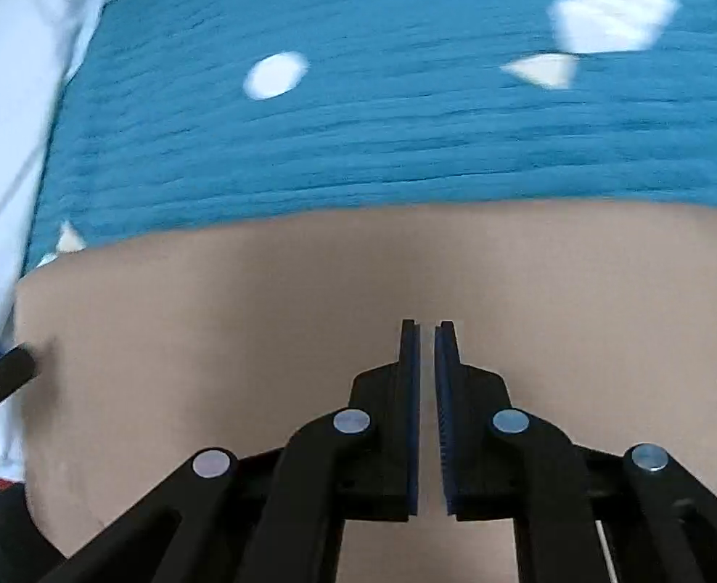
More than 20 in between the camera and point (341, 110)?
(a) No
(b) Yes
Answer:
(a) No
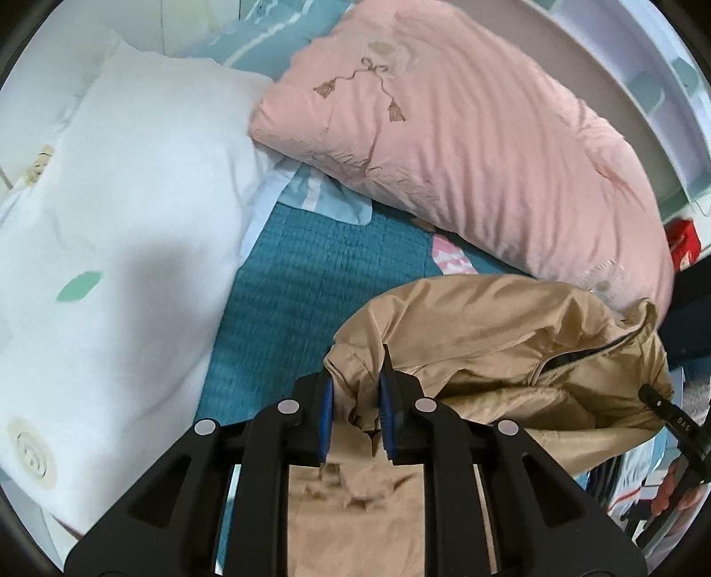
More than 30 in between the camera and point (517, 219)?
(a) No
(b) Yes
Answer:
(a) No
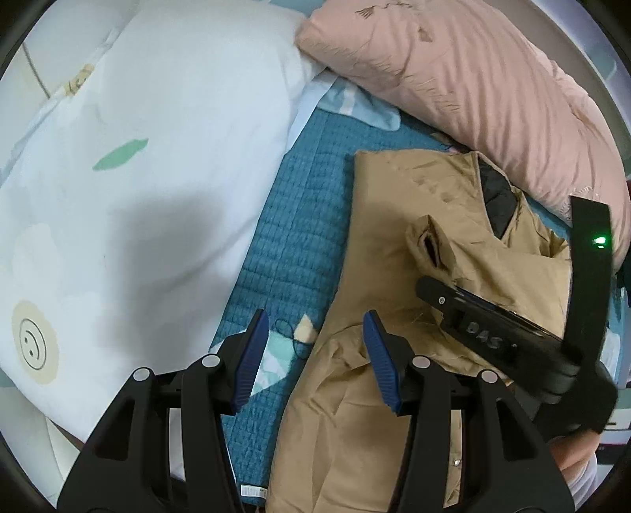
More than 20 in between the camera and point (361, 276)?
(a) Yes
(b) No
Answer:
(b) No
